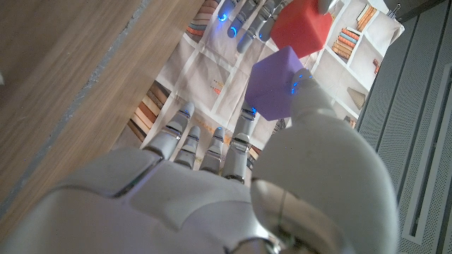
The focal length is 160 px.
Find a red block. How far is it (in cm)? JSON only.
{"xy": [302, 26], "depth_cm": 14.5}
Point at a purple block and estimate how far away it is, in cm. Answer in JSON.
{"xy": [278, 80], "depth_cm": 11.9}
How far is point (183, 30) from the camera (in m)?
0.518
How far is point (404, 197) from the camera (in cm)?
103.3
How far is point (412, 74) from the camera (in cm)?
127.6
